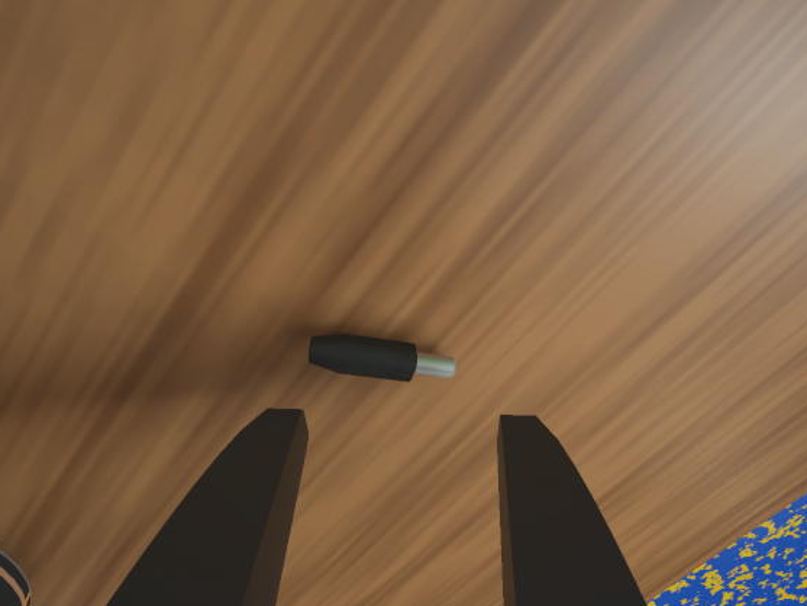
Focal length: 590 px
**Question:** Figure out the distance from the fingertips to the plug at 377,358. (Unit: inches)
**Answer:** 0.6 inches.

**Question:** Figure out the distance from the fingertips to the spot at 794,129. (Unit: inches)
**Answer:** 4.2 inches.

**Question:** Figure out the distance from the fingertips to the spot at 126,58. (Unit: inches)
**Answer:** 3.4 inches.

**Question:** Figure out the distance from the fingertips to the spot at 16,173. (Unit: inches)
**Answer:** 3.5 inches.

